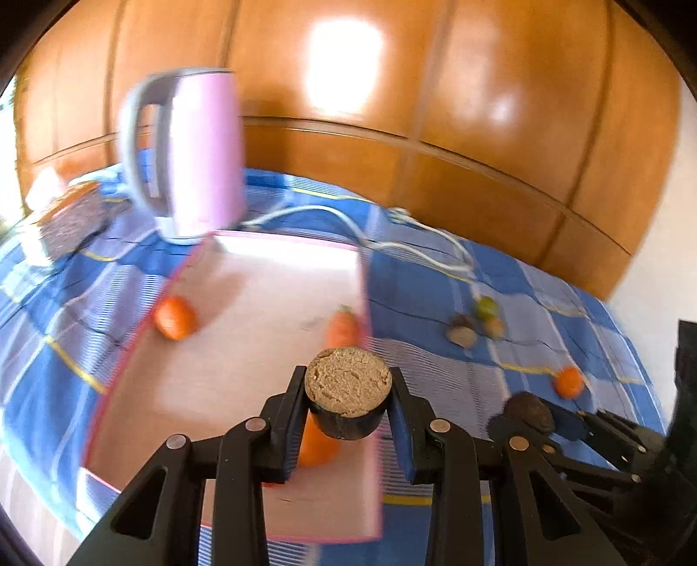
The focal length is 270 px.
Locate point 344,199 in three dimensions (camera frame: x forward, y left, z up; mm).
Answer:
(462, 2, 188)

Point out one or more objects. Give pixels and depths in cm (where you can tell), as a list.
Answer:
- dark patterned box [72, 218]
- pink tray [262, 314]: 24.4 cm
- carrot [344, 329]: 21.1 cm

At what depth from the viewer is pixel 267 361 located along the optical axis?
20.7 centimetres

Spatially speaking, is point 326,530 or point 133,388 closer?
point 326,530

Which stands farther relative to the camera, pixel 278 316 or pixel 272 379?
pixel 278 316

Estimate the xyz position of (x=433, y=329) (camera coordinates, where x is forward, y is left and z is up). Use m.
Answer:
(0.282, -0.096, -0.030)

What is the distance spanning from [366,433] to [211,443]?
0.197 feet

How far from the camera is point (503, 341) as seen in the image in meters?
0.294

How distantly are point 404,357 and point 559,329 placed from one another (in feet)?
1.035

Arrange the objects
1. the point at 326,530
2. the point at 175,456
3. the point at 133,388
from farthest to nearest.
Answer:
1. the point at 133,388
2. the point at 326,530
3. the point at 175,456

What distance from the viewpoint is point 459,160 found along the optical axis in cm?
41.1

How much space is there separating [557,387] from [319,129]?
0.540 meters

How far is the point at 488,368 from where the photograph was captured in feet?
0.834

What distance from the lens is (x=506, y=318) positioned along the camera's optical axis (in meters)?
0.328

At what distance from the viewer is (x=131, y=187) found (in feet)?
0.658

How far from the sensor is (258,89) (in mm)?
353

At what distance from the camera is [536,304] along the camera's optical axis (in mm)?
373

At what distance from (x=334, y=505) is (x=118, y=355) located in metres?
0.212
